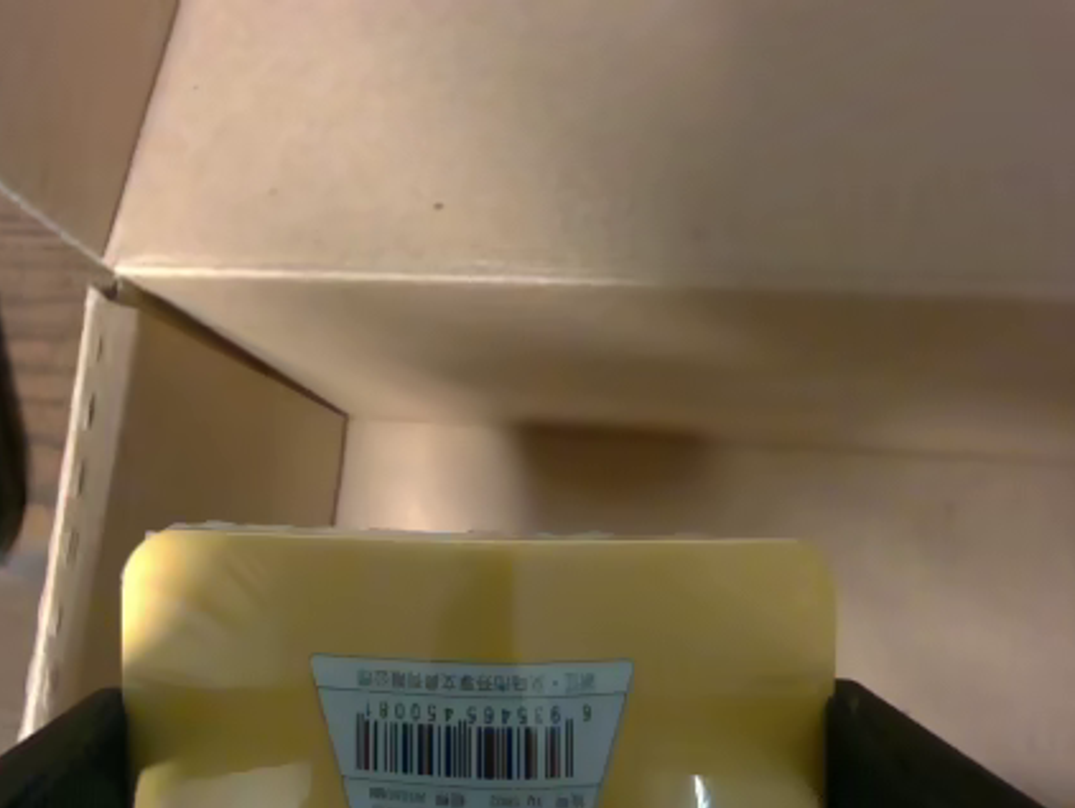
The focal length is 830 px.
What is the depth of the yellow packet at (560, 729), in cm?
8.3
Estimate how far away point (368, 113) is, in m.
0.125
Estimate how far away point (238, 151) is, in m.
0.128
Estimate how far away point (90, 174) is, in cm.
12.6
